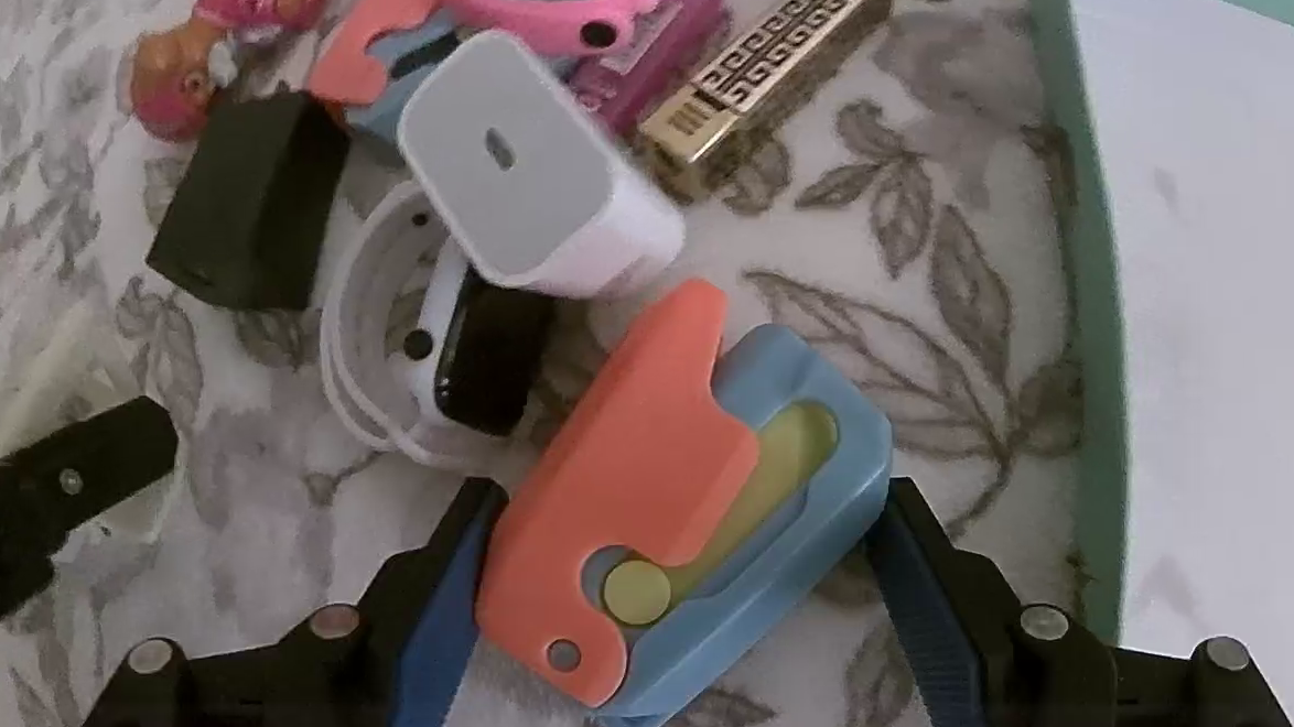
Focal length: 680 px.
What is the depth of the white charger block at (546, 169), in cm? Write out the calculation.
True size ≈ 2.8 cm
Endpoints: (461, 247), (598, 123)
Size in pixels = √((598 − 461)² + (247 − 123)²) = 185 px
Depth = focal length × true size / size in pixels = 680 × 2.8 / 185 = 10.3 cm
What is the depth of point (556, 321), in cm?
14.4
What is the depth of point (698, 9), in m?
0.159
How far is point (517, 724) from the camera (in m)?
0.115
